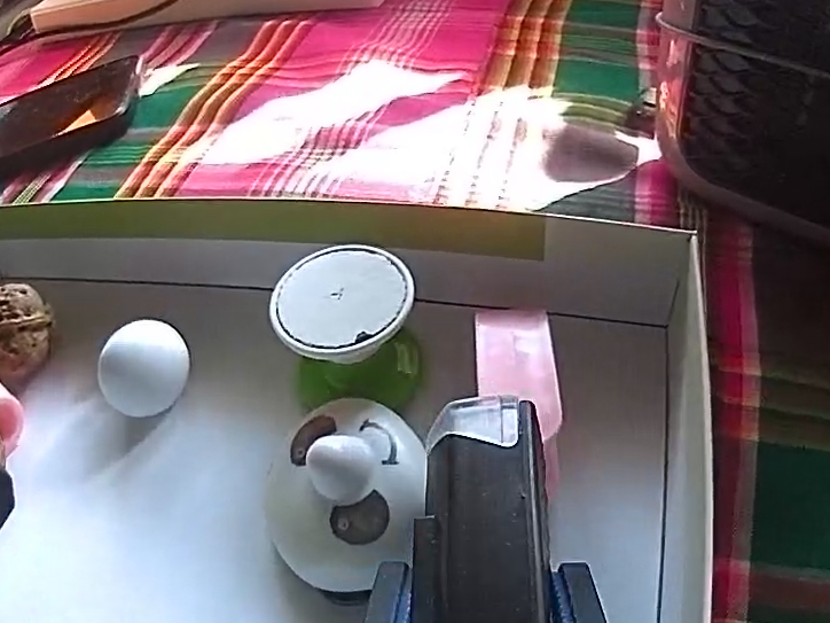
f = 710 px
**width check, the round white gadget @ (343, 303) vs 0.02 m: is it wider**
yes

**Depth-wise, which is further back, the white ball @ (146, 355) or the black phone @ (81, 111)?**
black phone

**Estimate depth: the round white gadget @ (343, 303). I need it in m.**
0.158

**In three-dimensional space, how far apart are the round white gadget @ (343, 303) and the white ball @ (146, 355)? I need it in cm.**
5.6

